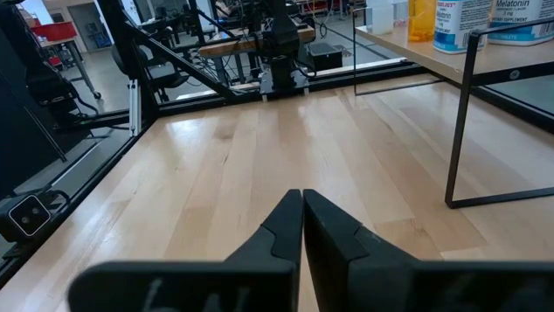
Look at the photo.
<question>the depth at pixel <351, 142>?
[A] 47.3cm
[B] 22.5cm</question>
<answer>A</answer>
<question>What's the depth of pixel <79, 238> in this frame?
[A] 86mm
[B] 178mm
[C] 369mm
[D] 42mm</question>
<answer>C</answer>
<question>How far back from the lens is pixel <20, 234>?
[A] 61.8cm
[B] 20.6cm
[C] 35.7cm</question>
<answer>C</answer>
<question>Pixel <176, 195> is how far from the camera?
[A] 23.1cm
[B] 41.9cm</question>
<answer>B</answer>
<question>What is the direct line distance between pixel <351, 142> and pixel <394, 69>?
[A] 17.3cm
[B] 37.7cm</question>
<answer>B</answer>
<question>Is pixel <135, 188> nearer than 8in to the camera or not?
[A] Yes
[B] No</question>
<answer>B</answer>
